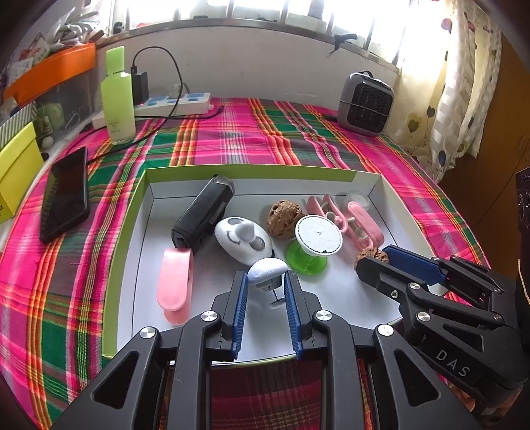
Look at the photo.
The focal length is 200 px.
(1) Can you estimate how long the green-and-white stand is?
Solution: about 1.7 inches
(2) What's the distance from my viewpoint to the open white box?
Solution: about 4.4 inches
(3) When you look at this picture and think about how far things are from the camera, which would you say is nearer, the power strip or the green-and-white stand?
Solution: the green-and-white stand
(4) Checking: how far is the black case from my camera right now?
Solution: about 5.4 inches
(5) Checking: how far is the green bottle at column 118, row 96 from the open white box at column 126, row 232?
Solution: about 9.0 inches
